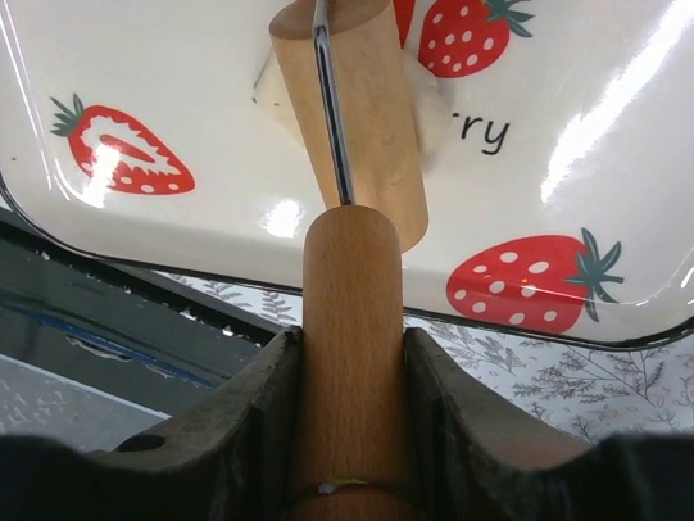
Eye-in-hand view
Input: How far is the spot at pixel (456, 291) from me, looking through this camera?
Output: 29 cm
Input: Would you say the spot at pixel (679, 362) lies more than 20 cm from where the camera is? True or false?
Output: True
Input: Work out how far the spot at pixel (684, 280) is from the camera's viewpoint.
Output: 27 cm
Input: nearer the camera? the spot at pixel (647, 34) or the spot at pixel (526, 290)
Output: The spot at pixel (647, 34)
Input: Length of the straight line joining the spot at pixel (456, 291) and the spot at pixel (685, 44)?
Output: 15 cm
